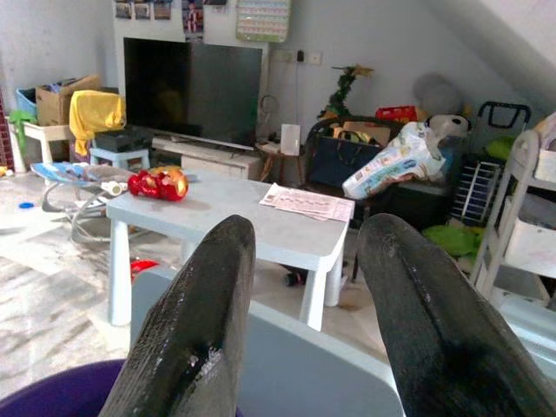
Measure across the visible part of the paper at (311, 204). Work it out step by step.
Real span ≈ 31.1 cm
Edges: (265, 194), (352, 214)
Span in pixels = sqrt((352 - 265)^2 + (214 - 194)^2) = 89 px
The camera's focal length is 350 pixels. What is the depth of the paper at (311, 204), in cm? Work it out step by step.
Distance from the camera = focal length * real span / span in pixels = 350 * 31.1 / 89 = 122.3 cm
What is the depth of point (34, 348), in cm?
109.7
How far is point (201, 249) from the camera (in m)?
0.077
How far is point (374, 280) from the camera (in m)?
0.083
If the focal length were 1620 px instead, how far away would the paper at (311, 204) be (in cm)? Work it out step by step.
Distance from the camera = focal length * real span / span in pixels = 1620 * 31.1 / 89 = 566.1 cm
